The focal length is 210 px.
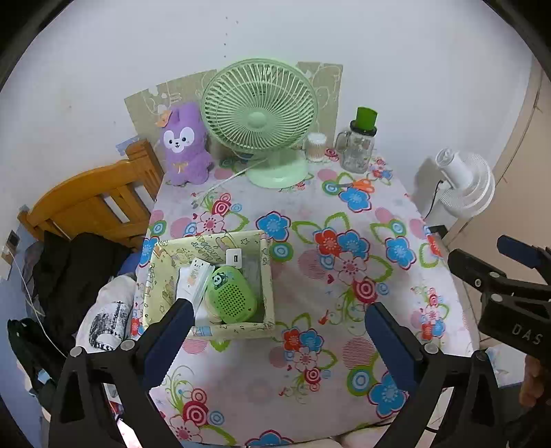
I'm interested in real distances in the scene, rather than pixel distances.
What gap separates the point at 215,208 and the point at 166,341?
0.452 m

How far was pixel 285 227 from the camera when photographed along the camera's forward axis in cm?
45.7

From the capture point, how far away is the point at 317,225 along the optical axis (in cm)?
46.1

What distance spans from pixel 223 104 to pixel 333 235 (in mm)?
340

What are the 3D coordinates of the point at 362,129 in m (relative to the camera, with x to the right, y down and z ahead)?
(0.213, -0.280, 0.452)

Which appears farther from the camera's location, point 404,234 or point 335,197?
point 335,197

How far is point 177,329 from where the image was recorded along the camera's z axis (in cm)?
9.1

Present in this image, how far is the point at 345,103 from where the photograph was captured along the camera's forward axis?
20.06 inches

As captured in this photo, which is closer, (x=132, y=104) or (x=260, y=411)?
(x=260, y=411)

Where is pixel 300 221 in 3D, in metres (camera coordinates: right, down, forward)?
(0.050, -0.043, 0.470)

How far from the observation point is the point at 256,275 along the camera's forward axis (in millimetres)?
350

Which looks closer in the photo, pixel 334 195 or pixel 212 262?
pixel 212 262

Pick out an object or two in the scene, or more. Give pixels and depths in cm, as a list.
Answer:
- pale green printed fabric box (269,276): 30.1 cm
- white carton (193,279): 33.1 cm
- flower-print tabletop (344,345): 32.2 cm
- white charger (234,257): 34.5 cm
- green perforated speaker (232,298): 31.0 cm

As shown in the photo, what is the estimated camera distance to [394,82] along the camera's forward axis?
437 mm

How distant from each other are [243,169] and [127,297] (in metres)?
0.541

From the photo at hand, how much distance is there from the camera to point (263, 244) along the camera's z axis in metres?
0.325

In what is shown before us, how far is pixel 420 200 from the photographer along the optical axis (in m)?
0.937

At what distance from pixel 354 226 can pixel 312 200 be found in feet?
0.399
